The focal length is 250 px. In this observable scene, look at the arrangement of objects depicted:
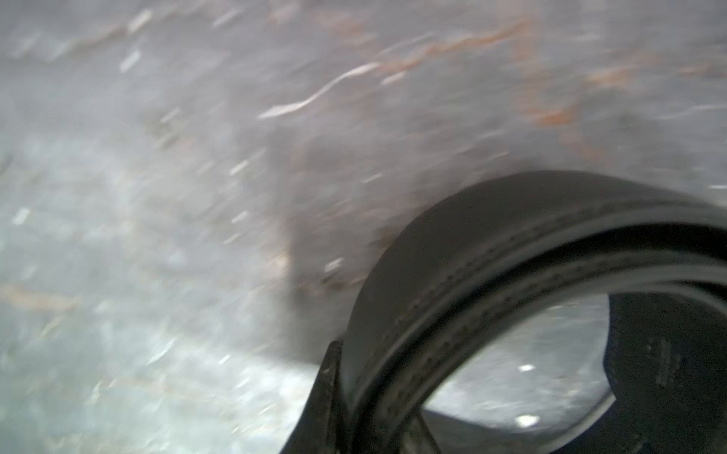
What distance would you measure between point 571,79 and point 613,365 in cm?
9.9

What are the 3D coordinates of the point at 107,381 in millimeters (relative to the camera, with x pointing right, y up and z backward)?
(-98, -58, -97)

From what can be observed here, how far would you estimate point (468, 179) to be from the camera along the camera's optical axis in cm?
7.8

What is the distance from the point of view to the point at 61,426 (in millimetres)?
102

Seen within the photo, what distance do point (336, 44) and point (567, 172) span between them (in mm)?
73

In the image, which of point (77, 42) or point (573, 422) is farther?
point (573, 422)

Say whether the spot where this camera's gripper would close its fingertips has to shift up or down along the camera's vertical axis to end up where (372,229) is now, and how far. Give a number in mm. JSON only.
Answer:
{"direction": "up", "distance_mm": 47}

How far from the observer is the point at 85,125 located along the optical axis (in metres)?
0.073

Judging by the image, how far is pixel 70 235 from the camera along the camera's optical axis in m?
0.082

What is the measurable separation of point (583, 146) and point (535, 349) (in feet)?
0.225

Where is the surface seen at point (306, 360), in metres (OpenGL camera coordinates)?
(-0.021, -0.049, -0.095)

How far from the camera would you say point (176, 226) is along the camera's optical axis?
81mm

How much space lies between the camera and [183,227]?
8.1 cm

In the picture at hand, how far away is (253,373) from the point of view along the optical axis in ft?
0.315

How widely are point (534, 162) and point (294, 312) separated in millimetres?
90

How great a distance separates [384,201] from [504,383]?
8.3cm

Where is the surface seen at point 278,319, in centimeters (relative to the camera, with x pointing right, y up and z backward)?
(-3.0, -3.3, -9.0)

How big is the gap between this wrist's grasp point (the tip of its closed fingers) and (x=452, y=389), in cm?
3.7

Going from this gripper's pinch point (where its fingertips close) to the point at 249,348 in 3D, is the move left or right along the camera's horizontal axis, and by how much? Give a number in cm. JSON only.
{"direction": "left", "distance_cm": 4.2}

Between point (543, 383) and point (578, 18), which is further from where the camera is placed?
point (543, 383)

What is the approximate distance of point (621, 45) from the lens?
0.069m

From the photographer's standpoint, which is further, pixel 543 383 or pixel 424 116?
pixel 543 383

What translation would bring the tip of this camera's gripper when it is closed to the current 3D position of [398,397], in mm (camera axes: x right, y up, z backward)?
(8, 15, 41)

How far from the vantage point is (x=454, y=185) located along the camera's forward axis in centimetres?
7.8

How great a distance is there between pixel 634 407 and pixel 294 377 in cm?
12.7
